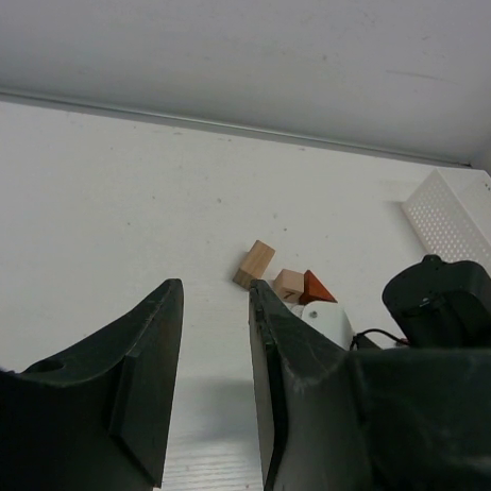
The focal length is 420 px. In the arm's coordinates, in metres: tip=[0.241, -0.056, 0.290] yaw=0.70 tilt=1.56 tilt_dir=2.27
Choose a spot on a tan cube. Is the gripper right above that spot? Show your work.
Tan cube: pixel (289, 283)
Where the gripper would land: (125, 458)
Gap right in the picture ≈ 0.168 m
Gap up in the picture ≈ 0.205 m
Picture right, in the arm's axes = (cos(yaw), sin(yaw)) = (cos(0.70), sin(0.70)) = (0.765, 0.644)
Picture up, in the arm's axes = (-sin(yaw), cos(yaw)) = (-0.644, 0.765)
Move = gap right · picture right + gap up · picture up = 0.168 · (0.765, 0.644) + 0.205 · (-0.644, 0.765) = (-0.003, 0.265) m
Goal = tip + move = (0.241, -0.056) + (-0.003, 0.265) = (0.238, 0.209) m
Distance to move = √((-0.003)² + 0.265²) = 0.265 m
Lined up (within 0.02 m)? 0.265 ≥ 0.02, so no
